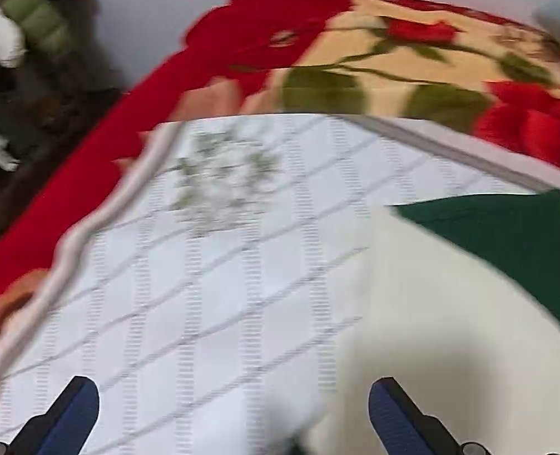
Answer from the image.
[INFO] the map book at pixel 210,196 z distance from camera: Can't see any map book.
[INFO] viewer distance to the red floral blanket at pixel 368,64: 20.0 inches.
[INFO] nearer of the surface at 9,140 and the surface at 58,340: The surface at 58,340.
[INFO] measured depth of the surface at 242,59: 22.3 inches.
